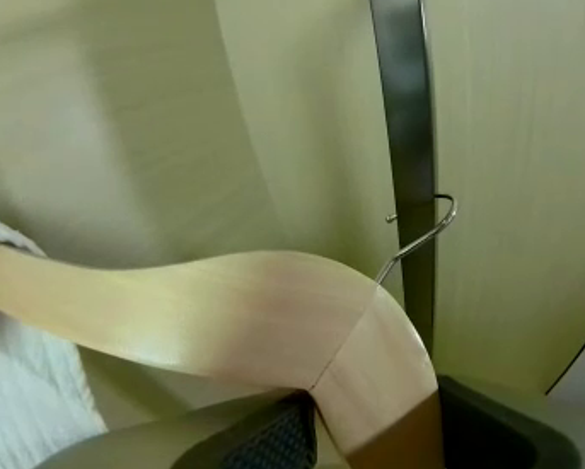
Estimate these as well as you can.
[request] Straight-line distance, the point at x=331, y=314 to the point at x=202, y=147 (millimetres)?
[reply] 311 millimetres
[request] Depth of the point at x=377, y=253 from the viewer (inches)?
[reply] 14.4 inches
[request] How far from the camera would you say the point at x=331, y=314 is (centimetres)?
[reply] 7.9 centimetres
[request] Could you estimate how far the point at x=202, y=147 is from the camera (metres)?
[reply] 0.329 metres
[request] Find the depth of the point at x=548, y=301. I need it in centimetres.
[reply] 24.6 centimetres
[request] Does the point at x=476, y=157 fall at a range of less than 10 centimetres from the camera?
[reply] no
